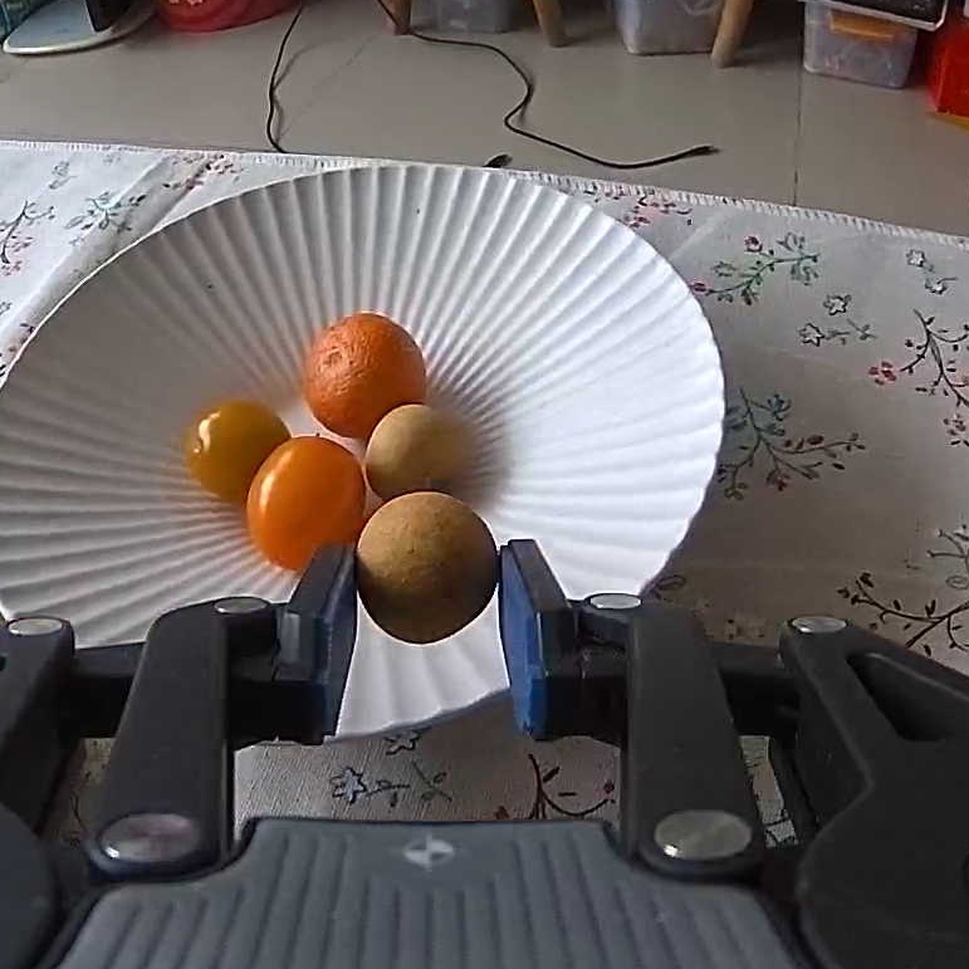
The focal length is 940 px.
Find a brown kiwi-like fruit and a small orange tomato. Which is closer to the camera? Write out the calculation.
Brown kiwi-like fruit: pixel (429, 549), depth ≈ 13.4 cm
Small orange tomato: pixel (303, 504), depth ≈ 23.7 cm
Comparison: 13.4 < 23.7
Closer to the camera: brown kiwi-like fruit
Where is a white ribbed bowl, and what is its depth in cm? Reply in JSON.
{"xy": [554, 328], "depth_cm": 28.3}
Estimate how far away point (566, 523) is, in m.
0.229
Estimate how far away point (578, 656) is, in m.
0.098
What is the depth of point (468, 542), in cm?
13.6
